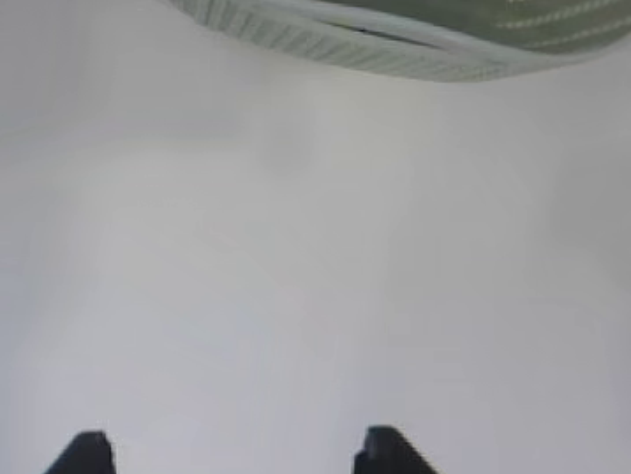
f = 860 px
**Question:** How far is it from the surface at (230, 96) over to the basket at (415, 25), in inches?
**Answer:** 3.9

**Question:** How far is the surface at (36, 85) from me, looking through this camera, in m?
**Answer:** 0.291

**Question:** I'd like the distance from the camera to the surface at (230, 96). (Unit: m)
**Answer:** 0.304

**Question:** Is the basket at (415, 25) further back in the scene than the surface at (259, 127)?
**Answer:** no

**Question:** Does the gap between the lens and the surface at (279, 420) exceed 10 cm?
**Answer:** yes

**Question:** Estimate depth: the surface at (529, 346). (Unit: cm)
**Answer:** 32.5

